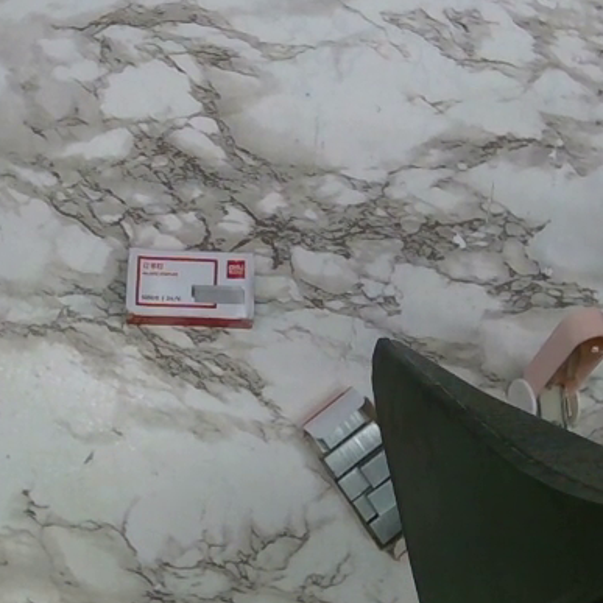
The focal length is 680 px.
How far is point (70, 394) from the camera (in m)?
0.357
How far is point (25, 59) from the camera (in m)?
0.400
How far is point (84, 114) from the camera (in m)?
0.394
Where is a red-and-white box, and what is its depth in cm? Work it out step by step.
Location: (187, 285)
Endpoints: (126, 286), (253, 291)
Span in the image = √((253 - 126)² + (291 - 286)²) = 127 px
Physical span ≈ 6.7 cm
Depth = focal length · physical span / span in the image = 680 · 6.7 / 127 = 35.9 cm
